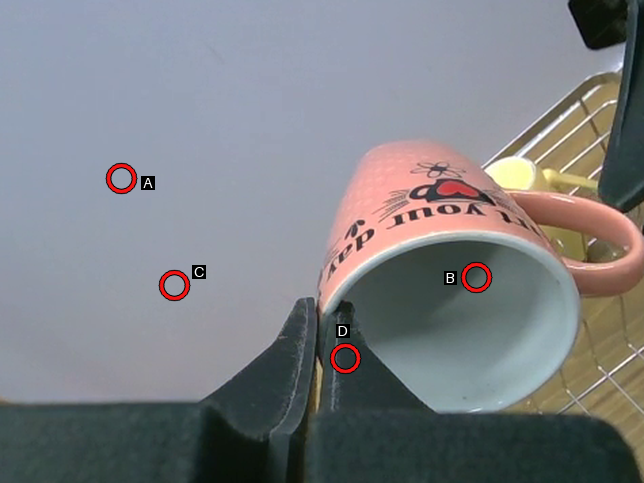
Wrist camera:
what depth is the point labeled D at 0.100 meters or so.
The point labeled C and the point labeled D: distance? It comes to 0.512 meters.
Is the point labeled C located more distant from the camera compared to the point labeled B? yep
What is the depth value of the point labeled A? 0.510 meters from the camera.
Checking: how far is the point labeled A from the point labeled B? 0.423 meters or so.
